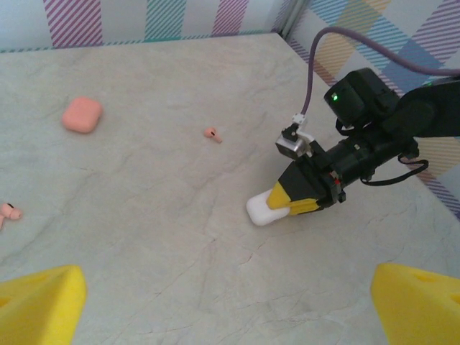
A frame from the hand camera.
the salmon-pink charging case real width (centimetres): 4.6
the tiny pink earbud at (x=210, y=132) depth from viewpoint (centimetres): 47.1
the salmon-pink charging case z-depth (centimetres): 40.1
